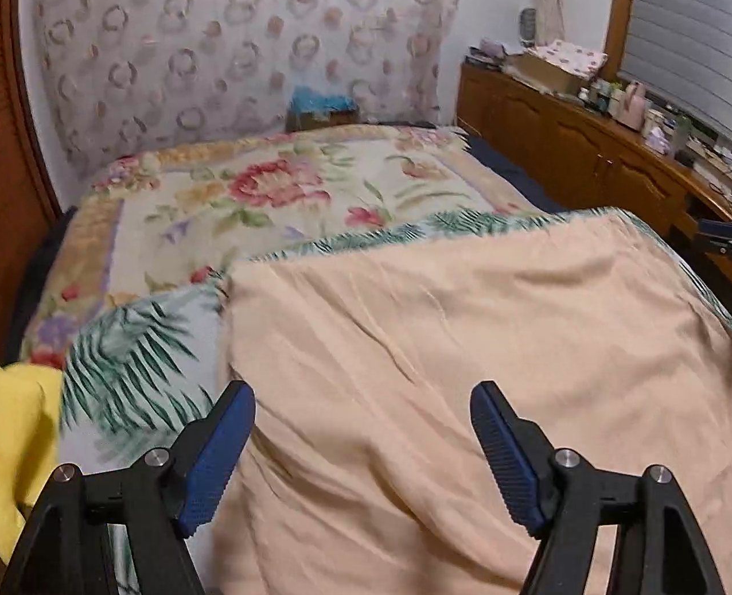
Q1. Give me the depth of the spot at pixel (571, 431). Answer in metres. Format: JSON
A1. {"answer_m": 0.18}

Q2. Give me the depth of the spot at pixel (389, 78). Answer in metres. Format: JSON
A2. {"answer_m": 1.64}

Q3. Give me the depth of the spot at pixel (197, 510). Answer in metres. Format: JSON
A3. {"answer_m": 0.06}

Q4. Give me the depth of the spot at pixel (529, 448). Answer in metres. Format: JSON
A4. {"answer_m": 0.07}

